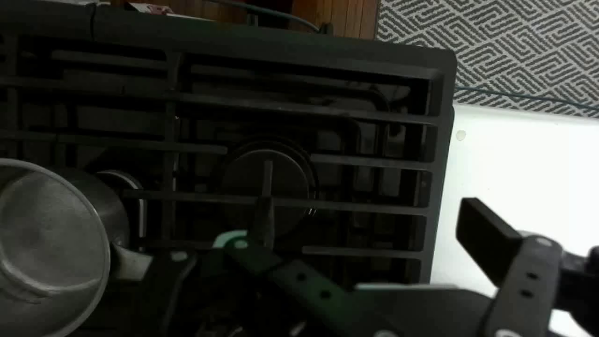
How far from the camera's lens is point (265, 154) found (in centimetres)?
38.1

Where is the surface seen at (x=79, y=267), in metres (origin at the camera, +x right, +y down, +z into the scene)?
(-0.224, 0.098, 0.346)

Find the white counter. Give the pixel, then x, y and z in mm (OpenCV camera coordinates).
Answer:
(495,158), at (232, -15, 411)

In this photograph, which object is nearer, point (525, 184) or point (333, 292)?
point (333, 292)

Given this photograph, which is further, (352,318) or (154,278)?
(154,278)

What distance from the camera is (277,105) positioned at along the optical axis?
0.354 metres

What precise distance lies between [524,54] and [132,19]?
150.5 cm

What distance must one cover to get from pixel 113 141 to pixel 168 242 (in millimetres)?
118

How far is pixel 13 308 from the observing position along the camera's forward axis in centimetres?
32.3

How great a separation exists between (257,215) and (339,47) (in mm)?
269

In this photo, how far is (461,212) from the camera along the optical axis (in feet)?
0.519

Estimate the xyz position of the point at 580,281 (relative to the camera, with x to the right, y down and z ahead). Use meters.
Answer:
(0.089, 0.036, 0.110)

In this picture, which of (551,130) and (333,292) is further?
(551,130)

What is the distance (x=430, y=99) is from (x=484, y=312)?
330mm

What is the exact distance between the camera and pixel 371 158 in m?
0.371

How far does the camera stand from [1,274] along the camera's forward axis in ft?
1.086

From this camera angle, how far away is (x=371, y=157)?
37.1cm

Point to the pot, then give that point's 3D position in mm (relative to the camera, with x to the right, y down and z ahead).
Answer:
(51, 233), at (-248, 62, 341)

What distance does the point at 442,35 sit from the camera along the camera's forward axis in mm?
1336
